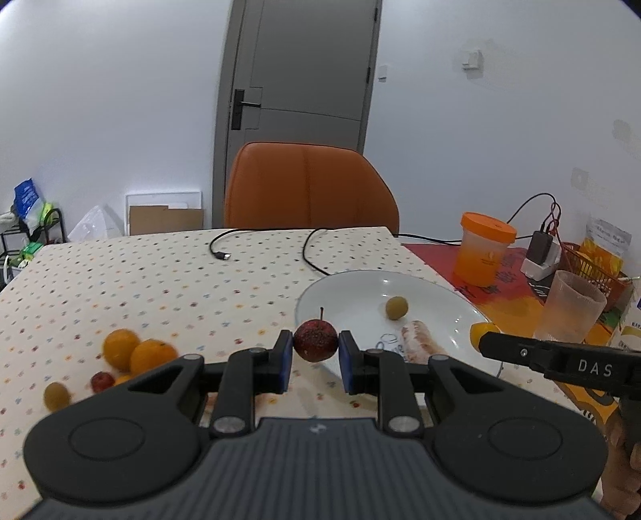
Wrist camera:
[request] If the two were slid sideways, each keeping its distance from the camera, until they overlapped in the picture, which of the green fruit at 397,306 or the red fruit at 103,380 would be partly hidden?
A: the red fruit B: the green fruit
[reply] B
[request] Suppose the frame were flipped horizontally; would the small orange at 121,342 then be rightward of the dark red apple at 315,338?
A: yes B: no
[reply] A
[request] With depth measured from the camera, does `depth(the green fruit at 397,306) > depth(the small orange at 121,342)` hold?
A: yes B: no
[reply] A
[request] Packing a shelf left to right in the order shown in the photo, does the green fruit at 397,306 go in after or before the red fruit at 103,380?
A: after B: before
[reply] A
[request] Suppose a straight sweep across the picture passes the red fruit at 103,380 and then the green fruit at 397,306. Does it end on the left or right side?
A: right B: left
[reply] A
